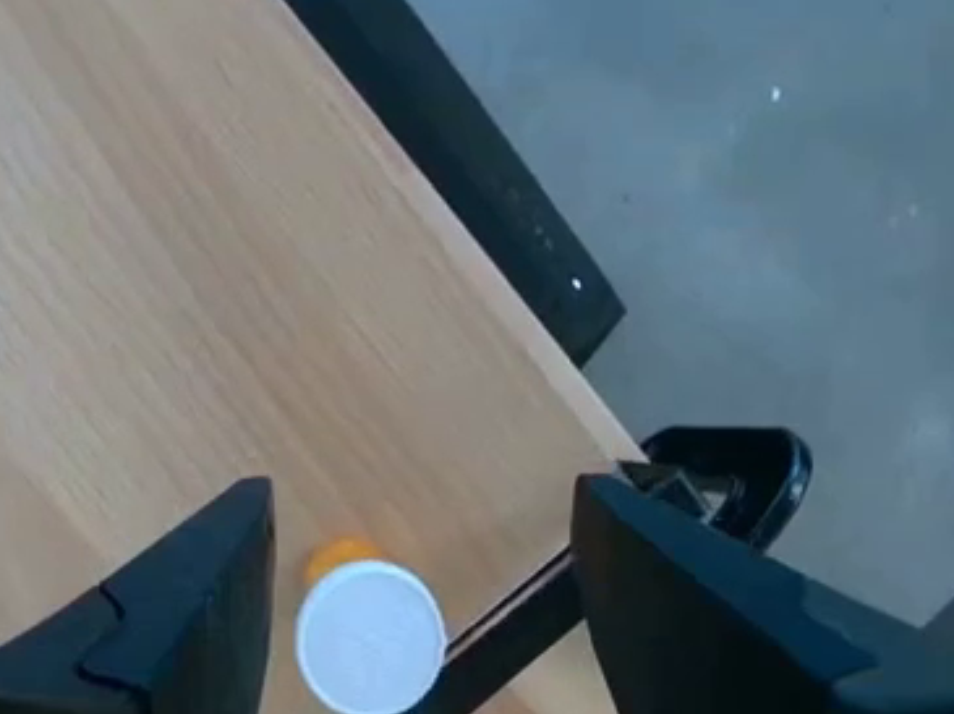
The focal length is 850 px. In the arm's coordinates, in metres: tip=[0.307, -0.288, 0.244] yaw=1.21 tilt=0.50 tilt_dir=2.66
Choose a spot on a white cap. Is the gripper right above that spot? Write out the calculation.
White cap: pixel (372, 623)
Spot straight below the gripper: (373, 496)
Offset right in the image ≈ -0.006 m
Offset up in the image ≈ -0.020 m
Image right, in the arm's axes = (cos(yaw), sin(yaw)) = (cos(1.21), sin(1.21)) = (0.353, 0.936)
Image up, in the arm's axes = (-sin(yaw), cos(yaw)) = (-0.936, 0.353)
Move = offset right · image right + offset up · image up = -0.006 · (0.353, 0.936) + (-0.020) · (-0.936, 0.353) = (0.017, -0.013) m
Goal = tip + move = (0.307, -0.288) + (0.017, -0.013) = (0.324, -0.301) m
Length of the move = √(0.017² + (-0.013)²) = 0.021 m
Lined up (within 0.02 m)? 0.021 ≥ 0.02, so no
